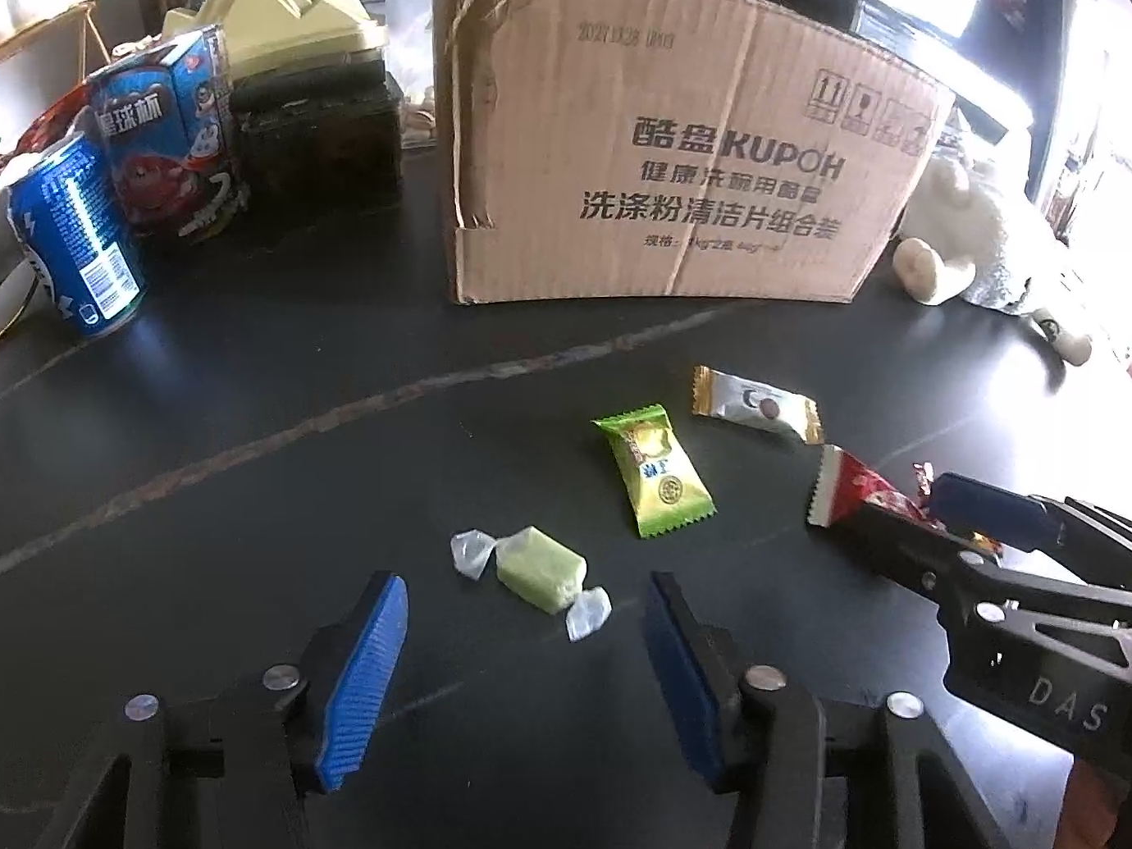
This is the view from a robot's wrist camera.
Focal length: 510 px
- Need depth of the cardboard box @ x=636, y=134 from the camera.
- 15.3 centimeters.
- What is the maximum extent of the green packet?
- 4.5 centimeters.
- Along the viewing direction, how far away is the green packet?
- 16.5 centimeters.
